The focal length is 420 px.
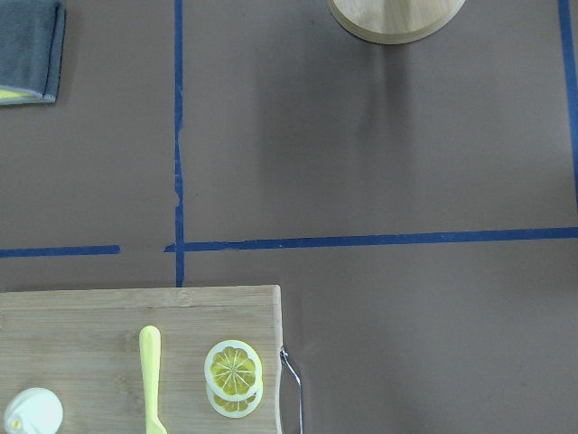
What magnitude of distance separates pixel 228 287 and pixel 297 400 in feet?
0.434

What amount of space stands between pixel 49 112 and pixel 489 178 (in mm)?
500

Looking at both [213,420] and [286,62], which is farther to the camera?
[286,62]

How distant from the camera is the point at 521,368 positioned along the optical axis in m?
0.387

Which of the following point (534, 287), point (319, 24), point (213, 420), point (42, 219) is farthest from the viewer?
point (42, 219)

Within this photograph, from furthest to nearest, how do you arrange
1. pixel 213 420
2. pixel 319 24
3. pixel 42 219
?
pixel 42 219, pixel 319 24, pixel 213 420

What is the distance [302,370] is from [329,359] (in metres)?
0.029

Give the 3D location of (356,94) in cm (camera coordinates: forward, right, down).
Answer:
(43.4, 6.9, -12.6)

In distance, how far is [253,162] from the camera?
0.449 metres

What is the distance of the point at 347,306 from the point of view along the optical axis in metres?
0.420

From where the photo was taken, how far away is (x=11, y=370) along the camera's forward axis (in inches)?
18.36

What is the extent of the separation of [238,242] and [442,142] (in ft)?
0.758

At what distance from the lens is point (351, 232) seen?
1.392 feet

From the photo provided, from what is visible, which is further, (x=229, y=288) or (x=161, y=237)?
(x=161, y=237)

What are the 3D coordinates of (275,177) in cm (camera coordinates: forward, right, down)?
(44.3, -1.6, -4.0)

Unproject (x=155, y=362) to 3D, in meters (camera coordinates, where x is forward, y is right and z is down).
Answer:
(0.428, -0.138, 0.150)

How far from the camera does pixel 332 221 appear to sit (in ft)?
1.405

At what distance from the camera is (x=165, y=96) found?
47.3cm

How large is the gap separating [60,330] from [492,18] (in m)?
0.559

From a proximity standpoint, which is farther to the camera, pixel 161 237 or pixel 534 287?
pixel 161 237

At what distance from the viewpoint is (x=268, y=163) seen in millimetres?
445

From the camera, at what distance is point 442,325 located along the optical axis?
402 mm

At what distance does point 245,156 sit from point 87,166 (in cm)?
19.1
